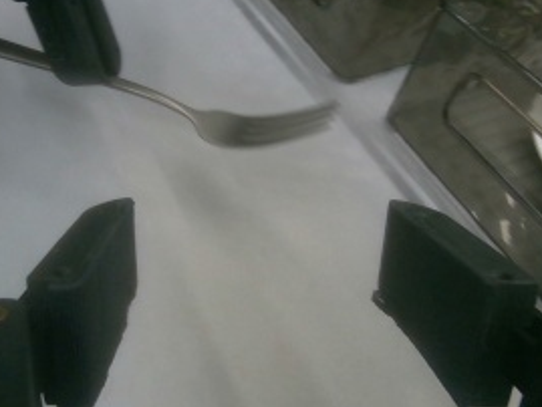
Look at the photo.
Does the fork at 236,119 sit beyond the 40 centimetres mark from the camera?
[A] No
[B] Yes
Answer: A
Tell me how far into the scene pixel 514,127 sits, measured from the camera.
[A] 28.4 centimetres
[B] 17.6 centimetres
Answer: A
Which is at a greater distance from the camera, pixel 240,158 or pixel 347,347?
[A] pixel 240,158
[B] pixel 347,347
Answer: A
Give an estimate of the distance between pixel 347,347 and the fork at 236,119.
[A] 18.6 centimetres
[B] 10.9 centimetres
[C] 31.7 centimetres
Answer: B
